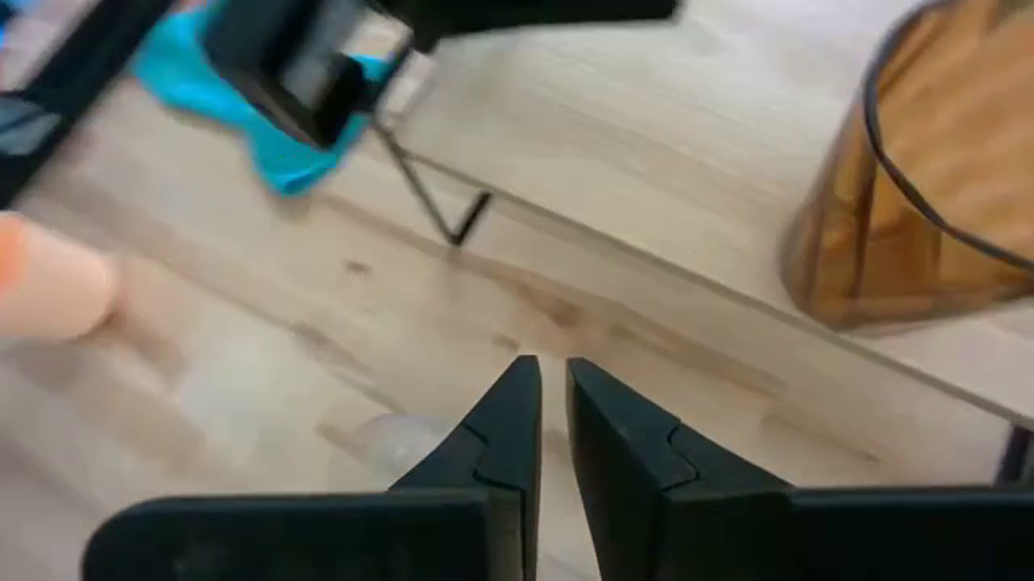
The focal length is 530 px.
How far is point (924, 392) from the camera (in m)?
0.345
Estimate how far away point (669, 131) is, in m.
0.270
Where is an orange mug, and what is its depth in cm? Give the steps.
Location: (58, 288)
Edges: (58, 234), (58, 338)
Apparent size = 338 - 234 = 104 px
Real size: about 8.6 cm
Depth = focal length * real size / apparent size = 530 * 8.6 / 104 = 43.8 cm
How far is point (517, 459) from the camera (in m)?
0.065
